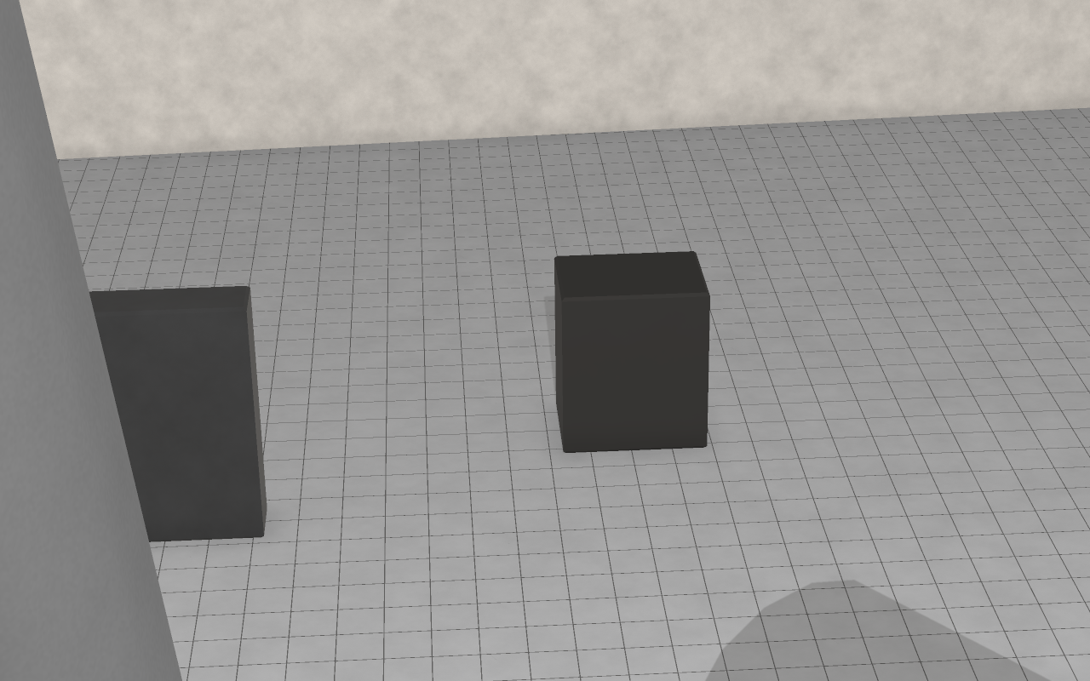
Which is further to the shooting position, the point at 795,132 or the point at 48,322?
the point at 795,132

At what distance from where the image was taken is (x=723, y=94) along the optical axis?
4059 mm

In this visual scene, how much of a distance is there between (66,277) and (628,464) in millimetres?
2625

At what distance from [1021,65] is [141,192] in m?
1.649

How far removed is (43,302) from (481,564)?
2410 mm

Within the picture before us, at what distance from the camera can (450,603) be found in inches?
100.93

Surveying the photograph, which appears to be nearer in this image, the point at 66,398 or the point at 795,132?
the point at 66,398

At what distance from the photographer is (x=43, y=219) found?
25.0 centimetres

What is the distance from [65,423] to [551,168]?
3.647m

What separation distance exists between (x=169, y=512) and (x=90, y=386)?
2.462 meters

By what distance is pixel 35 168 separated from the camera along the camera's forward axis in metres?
0.248

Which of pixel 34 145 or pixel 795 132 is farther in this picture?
pixel 795 132

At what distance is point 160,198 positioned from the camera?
12.396 feet

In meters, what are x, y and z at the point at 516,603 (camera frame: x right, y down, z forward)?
(-0.034, 0.310, 2.560)

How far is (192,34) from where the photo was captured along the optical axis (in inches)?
153.46

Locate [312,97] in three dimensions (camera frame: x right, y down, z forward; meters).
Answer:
(-0.424, -0.443, 3.972)

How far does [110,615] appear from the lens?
26.7 cm

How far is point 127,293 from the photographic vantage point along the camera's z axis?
2.618m

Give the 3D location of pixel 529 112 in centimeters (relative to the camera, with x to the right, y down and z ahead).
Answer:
(-2.9, -42.1, 403.1)

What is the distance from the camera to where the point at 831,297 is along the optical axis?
3357mm
